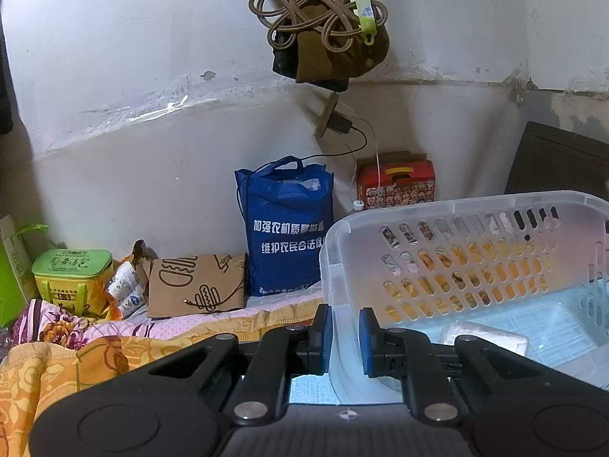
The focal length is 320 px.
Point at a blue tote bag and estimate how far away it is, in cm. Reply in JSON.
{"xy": [284, 229], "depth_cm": 83.4}
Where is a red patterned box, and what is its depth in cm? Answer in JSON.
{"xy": [399, 188], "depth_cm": 102.2}
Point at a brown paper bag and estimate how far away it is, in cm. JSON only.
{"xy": [193, 285], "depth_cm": 86.3}
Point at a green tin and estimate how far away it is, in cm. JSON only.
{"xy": [70, 272], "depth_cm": 66.4}
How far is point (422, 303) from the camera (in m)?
0.286
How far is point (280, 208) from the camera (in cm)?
81.7
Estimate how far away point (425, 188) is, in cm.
106.8
